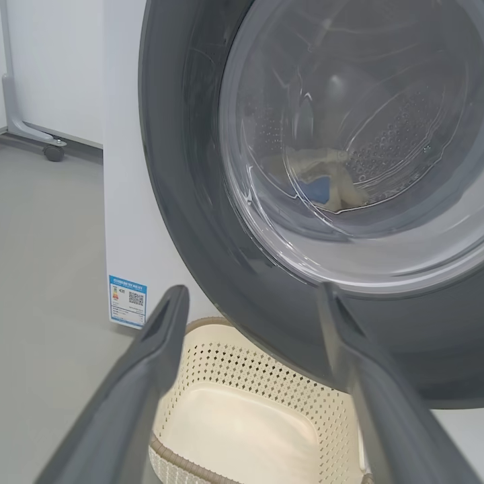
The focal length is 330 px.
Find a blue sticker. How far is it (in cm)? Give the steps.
Pixel: (128, 293)
Opposite edges: (110, 300), (146, 302)
Span in the image = √((146 − 110)² + (302 − 300)²) = 36 px
Real span ≈ 5.7 cm
Depth = focal length × real span ÷ span in the image = 330 × 5.7 ÷ 36 = 52.2 cm
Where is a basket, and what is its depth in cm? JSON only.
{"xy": [254, 425], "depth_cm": 51.7}
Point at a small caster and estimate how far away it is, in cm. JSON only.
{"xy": [54, 152], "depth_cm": 96.3}
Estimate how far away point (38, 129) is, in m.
0.96
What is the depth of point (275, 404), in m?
0.53
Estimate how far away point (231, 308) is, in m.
0.33
